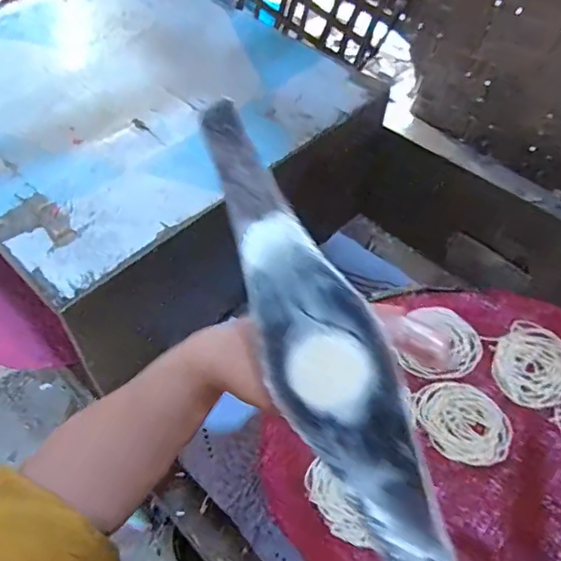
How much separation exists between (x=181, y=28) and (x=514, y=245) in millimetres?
614

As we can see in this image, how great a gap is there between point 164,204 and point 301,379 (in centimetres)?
36.4

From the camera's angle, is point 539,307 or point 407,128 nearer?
point 539,307

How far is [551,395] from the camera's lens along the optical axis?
49.5 centimetres

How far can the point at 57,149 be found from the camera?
2.090ft

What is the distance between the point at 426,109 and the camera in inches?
36.71

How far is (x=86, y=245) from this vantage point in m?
0.536

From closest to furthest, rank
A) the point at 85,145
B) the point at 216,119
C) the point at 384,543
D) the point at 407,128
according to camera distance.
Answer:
the point at 384,543 < the point at 216,119 < the point at 85,145 < the point at 407,128

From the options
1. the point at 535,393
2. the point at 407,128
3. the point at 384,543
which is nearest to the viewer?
the point at 384,543

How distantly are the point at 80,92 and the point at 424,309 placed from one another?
53.8 cm

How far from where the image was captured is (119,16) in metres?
0.843

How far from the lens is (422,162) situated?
0.813m

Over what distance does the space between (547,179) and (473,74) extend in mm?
198

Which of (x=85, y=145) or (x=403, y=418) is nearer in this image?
(x=403, y=418)

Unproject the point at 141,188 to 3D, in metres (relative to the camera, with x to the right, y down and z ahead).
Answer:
(-0.161, -0.105, 0.585)

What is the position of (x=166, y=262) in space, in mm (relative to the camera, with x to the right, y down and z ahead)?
(-142, -22, 629)

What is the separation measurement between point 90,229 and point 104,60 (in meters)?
0.351

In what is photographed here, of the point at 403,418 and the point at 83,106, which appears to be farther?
the point at 83,106

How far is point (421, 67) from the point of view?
89.1cm

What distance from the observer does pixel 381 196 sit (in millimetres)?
836

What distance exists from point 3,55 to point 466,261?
2.531 ft

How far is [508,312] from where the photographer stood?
0.547m

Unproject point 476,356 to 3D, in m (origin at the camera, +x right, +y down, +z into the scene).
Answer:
(0.184, 0.073, 0.513)
